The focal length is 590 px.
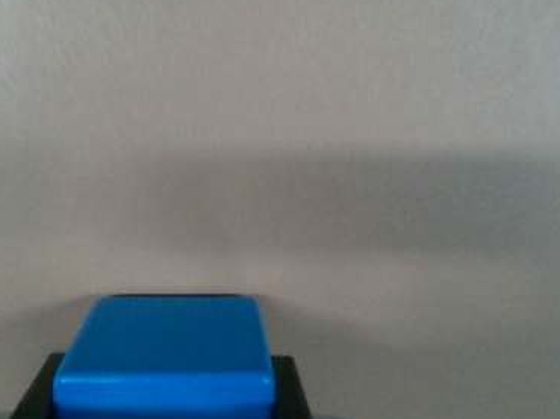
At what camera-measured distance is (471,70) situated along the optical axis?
180 mm

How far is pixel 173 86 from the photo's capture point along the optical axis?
0.17 meters

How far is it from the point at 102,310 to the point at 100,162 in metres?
0.04

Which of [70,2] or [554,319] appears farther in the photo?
[554,319]

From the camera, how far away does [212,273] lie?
18.3cm

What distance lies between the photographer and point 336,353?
0.19 metres

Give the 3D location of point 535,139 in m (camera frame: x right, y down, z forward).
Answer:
(0.077, -0.022, 0.187)

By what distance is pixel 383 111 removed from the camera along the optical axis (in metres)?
0.18

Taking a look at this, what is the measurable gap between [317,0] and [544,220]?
9.8 cm

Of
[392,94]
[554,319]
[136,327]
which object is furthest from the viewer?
[554,319]

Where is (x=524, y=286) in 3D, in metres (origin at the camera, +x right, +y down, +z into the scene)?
(0.077, 0.024, 0.196)

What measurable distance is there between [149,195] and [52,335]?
54 mm

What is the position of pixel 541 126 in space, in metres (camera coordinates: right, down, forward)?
(0.079, -0.026, 0.186)

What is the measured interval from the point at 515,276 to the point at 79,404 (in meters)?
0.14

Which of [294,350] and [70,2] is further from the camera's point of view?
[294,350]

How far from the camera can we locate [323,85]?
0.575 feet

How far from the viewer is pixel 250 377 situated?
137 millimetres

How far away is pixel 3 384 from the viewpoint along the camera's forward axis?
181 mm

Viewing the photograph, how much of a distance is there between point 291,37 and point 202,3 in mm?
28

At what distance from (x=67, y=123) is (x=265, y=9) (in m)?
0.07

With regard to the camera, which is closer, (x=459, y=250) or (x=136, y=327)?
(x=136, y=327)

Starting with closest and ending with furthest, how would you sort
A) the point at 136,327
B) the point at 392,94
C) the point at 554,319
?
the point at 136,327, the point at 392,94, the point at 554,319

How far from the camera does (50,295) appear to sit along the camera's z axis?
0.18m
